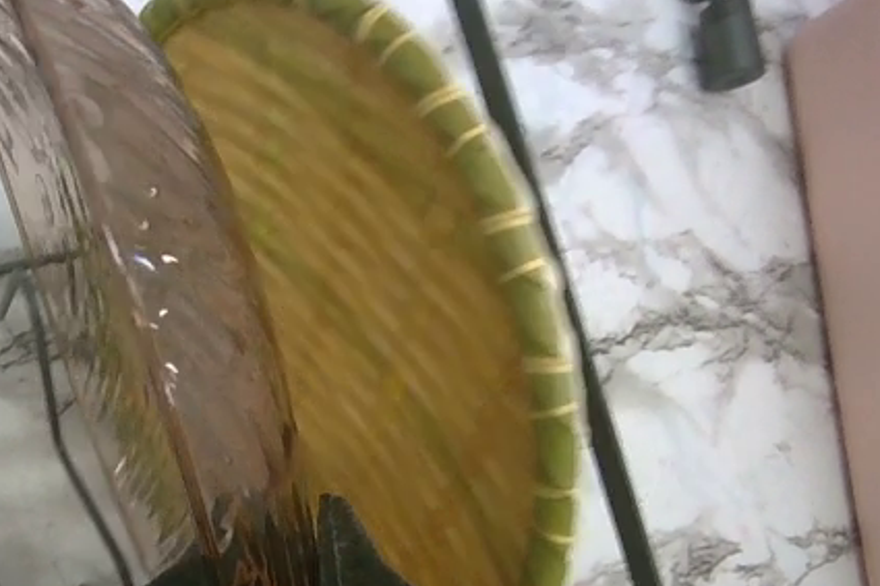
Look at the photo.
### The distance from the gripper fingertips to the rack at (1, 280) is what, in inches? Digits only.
6.2

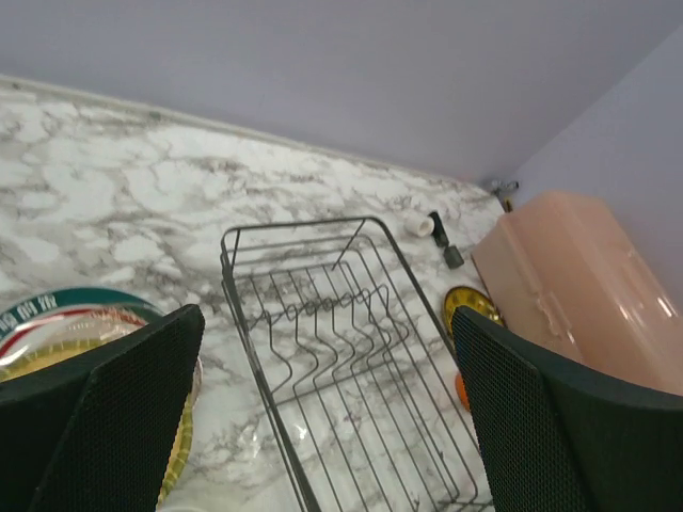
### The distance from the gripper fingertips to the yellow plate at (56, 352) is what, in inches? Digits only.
14.1

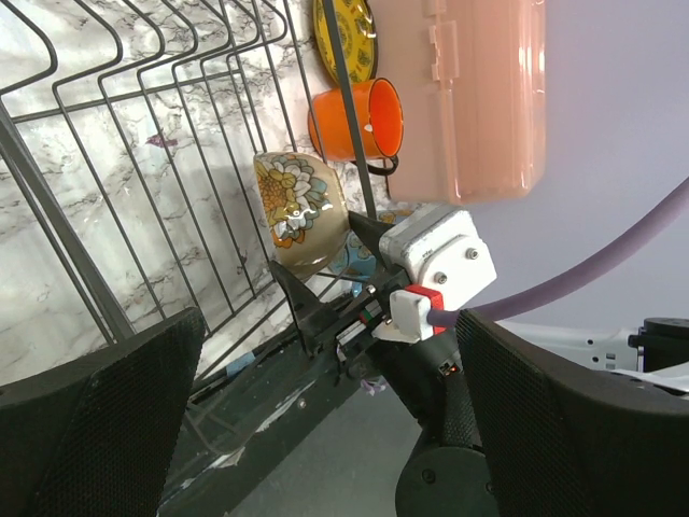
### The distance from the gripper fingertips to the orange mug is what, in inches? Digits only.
15.9

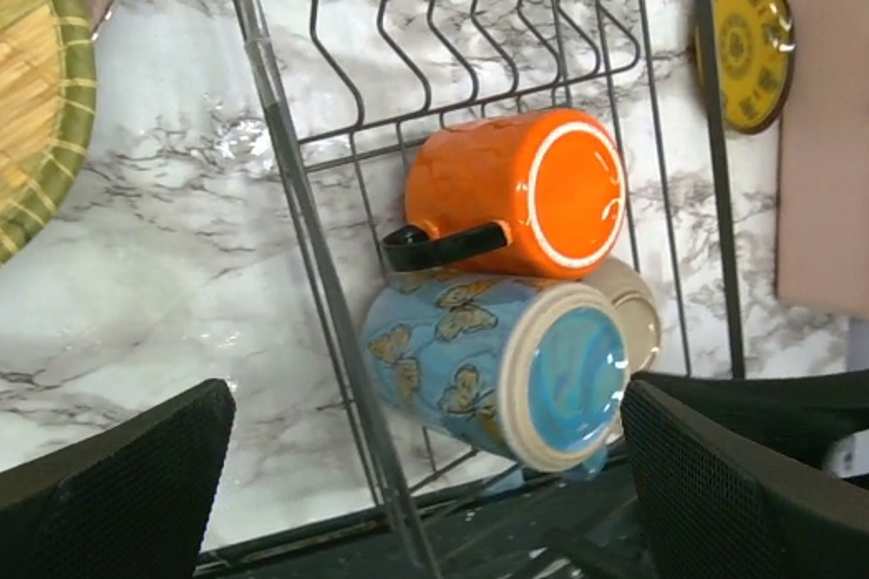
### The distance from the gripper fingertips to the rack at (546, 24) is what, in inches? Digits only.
14.3

